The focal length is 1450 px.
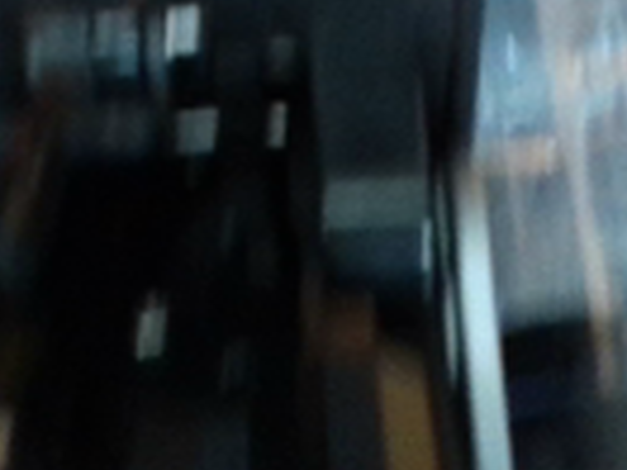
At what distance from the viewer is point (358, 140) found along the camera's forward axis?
0.150m

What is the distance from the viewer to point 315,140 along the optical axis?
0.154 m

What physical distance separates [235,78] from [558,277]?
7.7cm

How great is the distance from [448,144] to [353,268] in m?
0.022

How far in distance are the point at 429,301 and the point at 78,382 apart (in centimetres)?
3.6

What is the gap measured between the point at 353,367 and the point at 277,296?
22 millimetres

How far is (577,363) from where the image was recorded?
208 mm

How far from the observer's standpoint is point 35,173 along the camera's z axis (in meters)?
0.142

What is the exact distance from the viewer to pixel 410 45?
0.503 feet

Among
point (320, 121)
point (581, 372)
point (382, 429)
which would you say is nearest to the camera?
point (382, 429)

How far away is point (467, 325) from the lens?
0.152 m

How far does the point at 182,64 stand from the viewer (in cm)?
15.5

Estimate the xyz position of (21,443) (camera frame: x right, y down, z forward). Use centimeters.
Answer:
(-2.6, 1.9, 13.1)

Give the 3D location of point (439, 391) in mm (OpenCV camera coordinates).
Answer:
(12, 15, 139)

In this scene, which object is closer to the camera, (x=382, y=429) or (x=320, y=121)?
(x=382, y=429)

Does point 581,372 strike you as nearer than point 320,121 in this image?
No

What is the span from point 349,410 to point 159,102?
0.042 metres

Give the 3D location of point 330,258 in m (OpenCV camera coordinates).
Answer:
(0.002, 0.002, 0.147)

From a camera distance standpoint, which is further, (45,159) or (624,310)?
(624,310)

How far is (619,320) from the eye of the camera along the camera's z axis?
0.690 ft

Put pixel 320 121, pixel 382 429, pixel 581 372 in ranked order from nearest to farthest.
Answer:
pixel 382 429, pixel 320 121, pixel 581 372

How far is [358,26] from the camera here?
0.150 m

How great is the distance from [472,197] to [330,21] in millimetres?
25
